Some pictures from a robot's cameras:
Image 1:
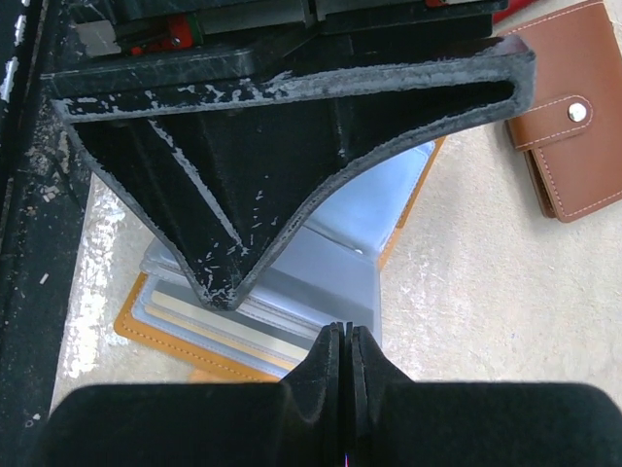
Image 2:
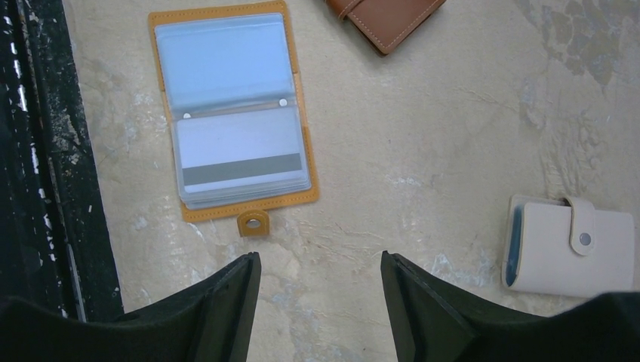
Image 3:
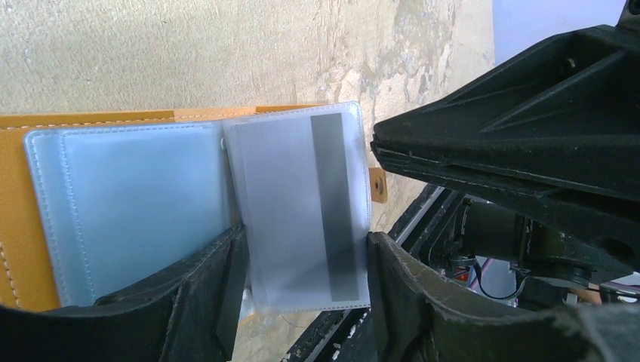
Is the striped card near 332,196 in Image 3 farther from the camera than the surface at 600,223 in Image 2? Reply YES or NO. NO
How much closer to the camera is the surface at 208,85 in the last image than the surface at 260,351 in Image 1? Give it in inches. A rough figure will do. 2 inches
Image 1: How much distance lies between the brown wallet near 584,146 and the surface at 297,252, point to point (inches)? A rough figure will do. ~6 inches
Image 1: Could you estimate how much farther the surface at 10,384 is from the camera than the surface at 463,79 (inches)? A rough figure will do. ~6 inches
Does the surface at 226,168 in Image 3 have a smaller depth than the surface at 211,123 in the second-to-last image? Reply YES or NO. YES
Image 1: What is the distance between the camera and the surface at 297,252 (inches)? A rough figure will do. ~7 inches
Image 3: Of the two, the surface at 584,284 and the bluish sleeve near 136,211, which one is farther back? the surface at 584,284
